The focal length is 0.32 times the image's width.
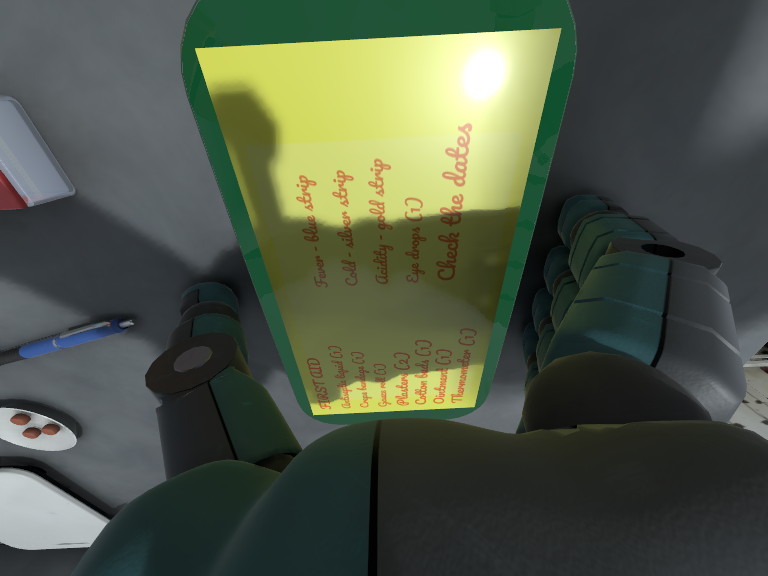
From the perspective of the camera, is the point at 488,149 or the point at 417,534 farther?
the point at 488,149

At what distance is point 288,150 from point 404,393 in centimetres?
18.6

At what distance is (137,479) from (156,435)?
11.1 cm

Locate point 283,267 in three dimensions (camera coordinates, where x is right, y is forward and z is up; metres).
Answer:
(-0.057, 0.154, 0.012)

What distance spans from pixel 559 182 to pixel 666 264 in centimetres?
9.1

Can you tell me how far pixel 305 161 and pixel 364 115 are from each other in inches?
1.30

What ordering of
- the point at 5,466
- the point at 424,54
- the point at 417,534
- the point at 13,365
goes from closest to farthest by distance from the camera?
the point at 417,534, the point at 424,54, the point at 13,365, the point at 5,466

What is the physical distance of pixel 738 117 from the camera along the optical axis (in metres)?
0.129

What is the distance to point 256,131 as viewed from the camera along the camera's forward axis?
0.117 m

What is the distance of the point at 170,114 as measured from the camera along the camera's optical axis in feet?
0.404

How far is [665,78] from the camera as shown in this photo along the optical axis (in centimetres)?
12.0

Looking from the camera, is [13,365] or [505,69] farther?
[13,365]

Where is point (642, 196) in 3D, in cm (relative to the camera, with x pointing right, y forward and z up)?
(14.2, 14.9, 5.0)

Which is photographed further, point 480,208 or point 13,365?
point 13,365

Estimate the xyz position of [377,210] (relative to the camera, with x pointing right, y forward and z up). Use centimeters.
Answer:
(-0.3, 13.7, 3.9)

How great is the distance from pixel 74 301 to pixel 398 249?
0.704ft

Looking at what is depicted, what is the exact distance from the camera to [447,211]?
0.138 metres

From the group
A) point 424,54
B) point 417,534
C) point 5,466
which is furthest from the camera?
point 5,466

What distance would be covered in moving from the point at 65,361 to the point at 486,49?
1.100ft

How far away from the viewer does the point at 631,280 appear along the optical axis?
0.065 meters

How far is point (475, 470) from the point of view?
28 millimetres

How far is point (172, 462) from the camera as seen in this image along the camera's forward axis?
7.7 centimetres

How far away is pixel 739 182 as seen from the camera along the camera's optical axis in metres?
0.146
